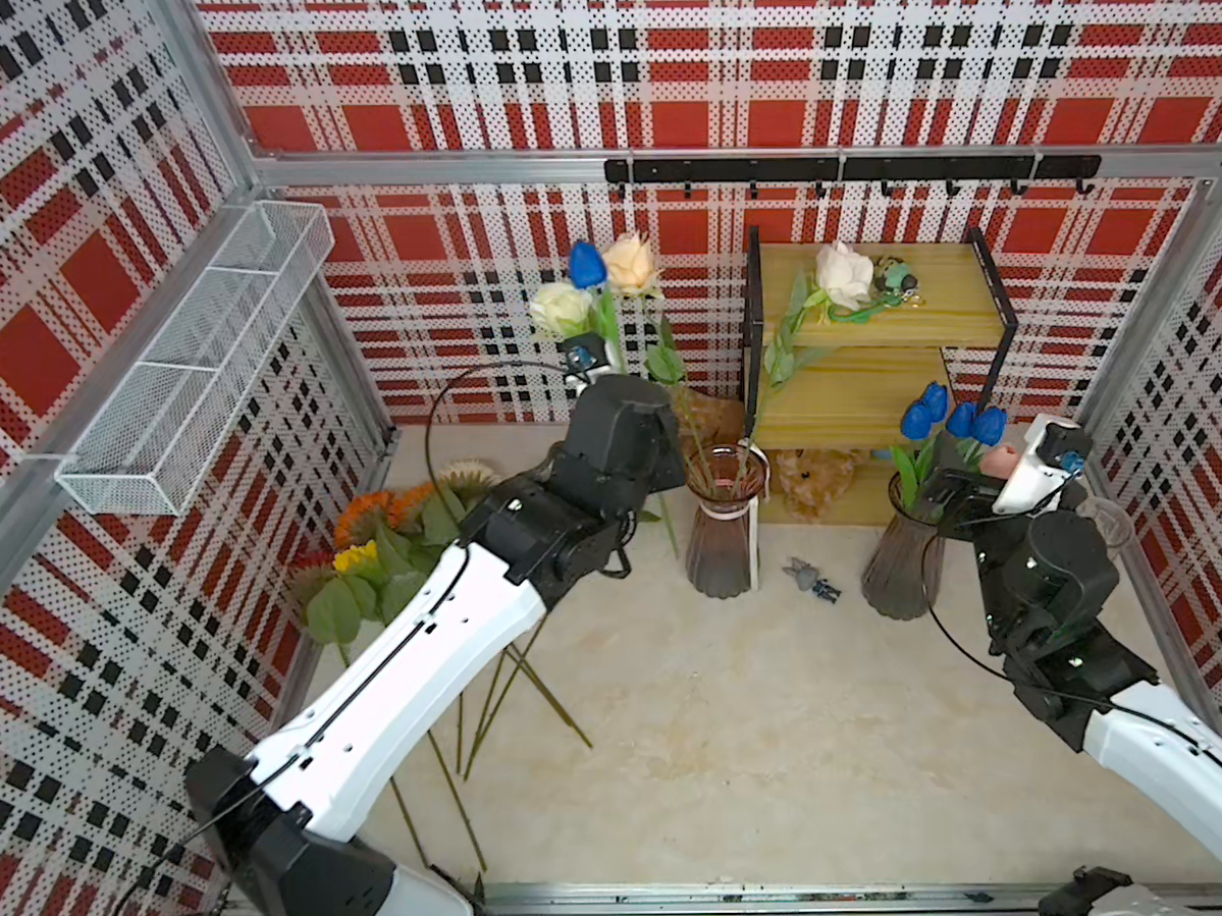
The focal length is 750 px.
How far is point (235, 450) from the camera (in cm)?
91.4
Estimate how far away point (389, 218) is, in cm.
98.8
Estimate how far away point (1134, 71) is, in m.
0.852
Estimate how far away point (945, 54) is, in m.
0.838
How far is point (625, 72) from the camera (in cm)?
84.8
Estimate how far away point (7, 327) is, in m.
0.604
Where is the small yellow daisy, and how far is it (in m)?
(338, 563), 1.008 m
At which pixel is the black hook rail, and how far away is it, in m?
(1019, 169), 0.908 m
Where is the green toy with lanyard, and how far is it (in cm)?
(894, 284), 89.5 cm
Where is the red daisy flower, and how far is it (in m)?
(306, 572), 1.008 m
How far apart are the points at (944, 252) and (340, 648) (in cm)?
96.5
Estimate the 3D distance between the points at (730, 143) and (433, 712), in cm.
75.4
